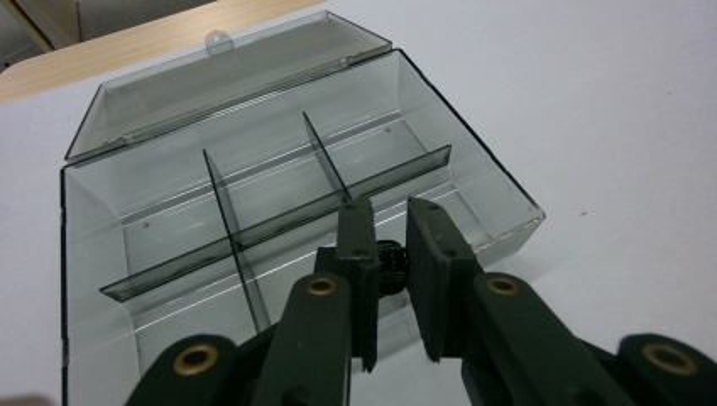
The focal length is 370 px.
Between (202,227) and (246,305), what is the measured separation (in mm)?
55

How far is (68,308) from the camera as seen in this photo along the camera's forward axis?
0.137 metres

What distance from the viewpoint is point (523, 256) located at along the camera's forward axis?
183 millimetres

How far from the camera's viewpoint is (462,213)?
196 mm

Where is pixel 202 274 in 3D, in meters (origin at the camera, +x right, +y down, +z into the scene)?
(-0.079, 0.036, 0.185)

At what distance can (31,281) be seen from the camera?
0.196 metres

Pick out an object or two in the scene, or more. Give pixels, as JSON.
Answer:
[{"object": "clear compartment box", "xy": [254, 170]}]

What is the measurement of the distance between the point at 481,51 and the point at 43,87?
36.8cm

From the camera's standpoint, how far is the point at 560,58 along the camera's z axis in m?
0.260

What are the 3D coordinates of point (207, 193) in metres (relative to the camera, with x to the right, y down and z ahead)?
(-0.089, -0.006, 0.214)

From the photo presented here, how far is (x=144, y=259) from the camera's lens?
0.636ft

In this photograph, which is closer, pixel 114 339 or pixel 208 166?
pixel 114 339

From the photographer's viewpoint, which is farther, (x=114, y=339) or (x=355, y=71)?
(x=355, y=71)

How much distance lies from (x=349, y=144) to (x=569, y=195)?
0.128 metres

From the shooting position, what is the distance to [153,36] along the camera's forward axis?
34.0 centimetres

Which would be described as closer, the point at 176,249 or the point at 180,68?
the point at 176,249

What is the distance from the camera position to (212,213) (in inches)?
8.12
